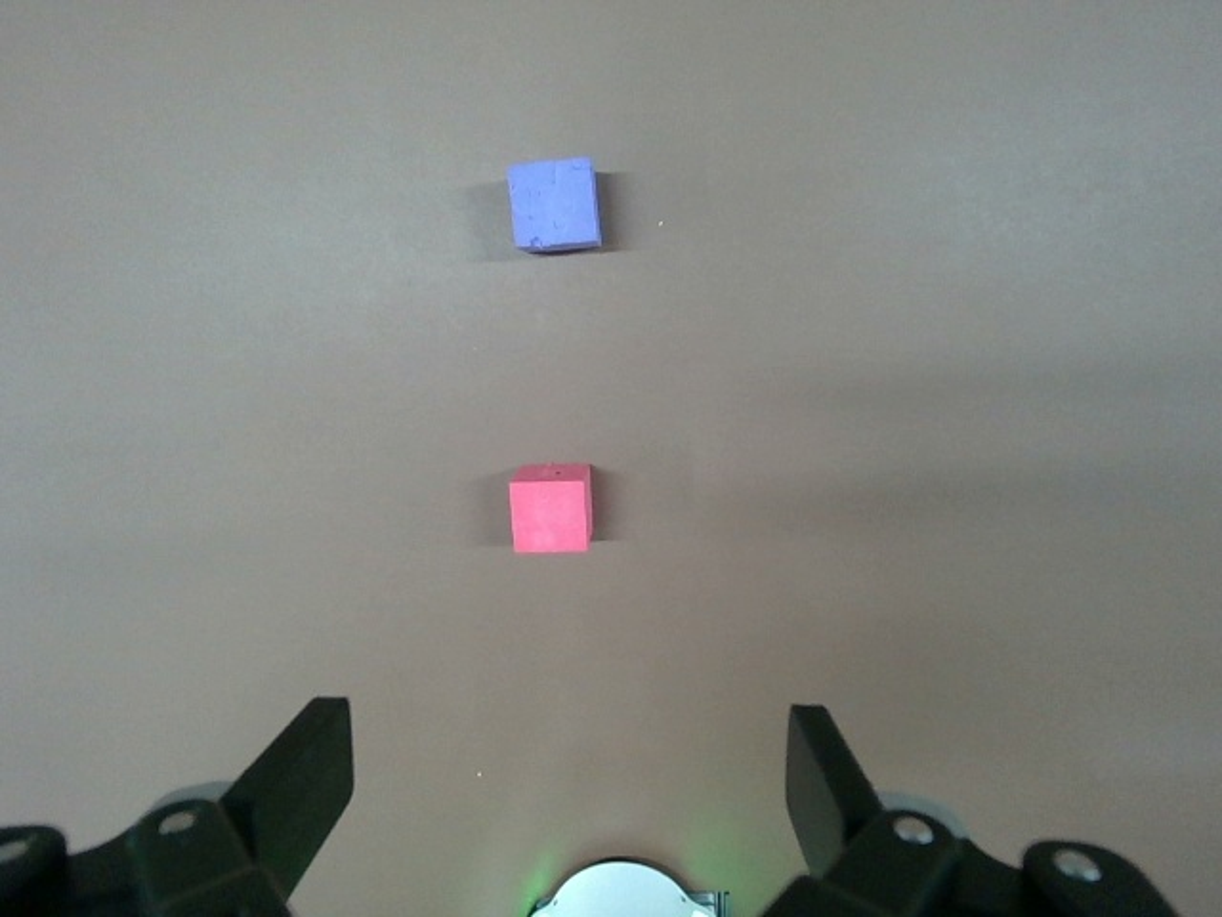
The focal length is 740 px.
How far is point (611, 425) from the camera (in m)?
0.635
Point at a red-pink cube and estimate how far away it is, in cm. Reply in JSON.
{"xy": [550, 509], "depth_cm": 59.3}
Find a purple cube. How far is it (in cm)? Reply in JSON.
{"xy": [556, 203], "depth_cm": 54.0}
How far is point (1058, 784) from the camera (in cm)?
69.4
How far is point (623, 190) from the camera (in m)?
0.592
